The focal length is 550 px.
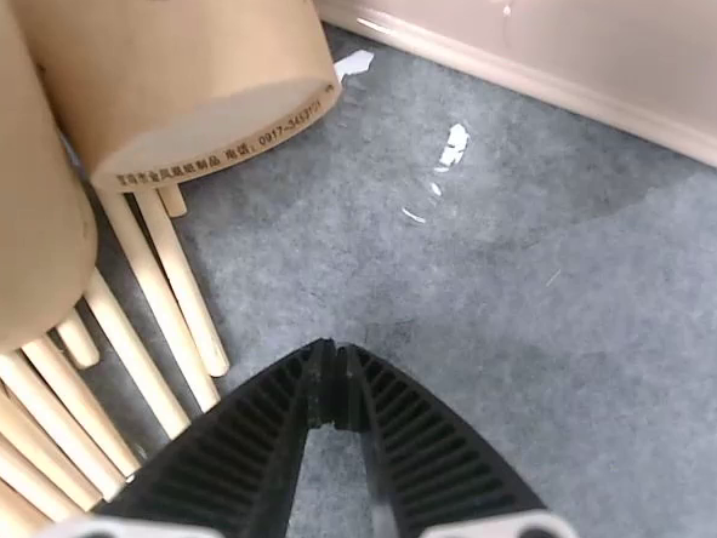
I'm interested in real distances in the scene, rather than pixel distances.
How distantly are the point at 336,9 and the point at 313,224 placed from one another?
0.191 feet

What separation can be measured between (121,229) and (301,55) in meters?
0.071

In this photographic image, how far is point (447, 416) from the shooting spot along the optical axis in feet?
0.337

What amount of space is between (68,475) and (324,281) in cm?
7.6

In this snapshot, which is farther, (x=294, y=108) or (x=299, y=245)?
(x=299, y=245)

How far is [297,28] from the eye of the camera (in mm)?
99

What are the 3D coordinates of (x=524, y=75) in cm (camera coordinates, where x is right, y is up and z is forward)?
(4.3, 5.0, 14.1)

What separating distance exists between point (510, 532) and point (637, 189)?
105 mm

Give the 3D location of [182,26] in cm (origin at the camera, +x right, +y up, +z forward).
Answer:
(-2.8, 3.8, 8.7)

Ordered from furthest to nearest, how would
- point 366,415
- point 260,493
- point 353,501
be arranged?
point 353,501
point 366,415
point 260,493

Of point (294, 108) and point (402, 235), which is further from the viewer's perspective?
point (402, 235)

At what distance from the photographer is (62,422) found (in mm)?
135

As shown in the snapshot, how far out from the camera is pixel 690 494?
0.135 meters

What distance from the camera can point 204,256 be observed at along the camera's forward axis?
0.461 feet

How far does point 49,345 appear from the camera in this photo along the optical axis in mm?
136

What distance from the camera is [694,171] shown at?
5.67 inches

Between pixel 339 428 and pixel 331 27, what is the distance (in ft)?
0.342

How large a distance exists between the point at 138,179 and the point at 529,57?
9.7 centimetres

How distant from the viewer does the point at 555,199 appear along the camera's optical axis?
0.143 metres

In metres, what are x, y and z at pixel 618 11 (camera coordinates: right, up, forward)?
(0.053, 0.052, 0.110)

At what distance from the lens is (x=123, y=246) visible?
0.140 meters

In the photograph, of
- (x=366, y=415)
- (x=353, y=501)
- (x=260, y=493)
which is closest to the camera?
(x=260, y=493)
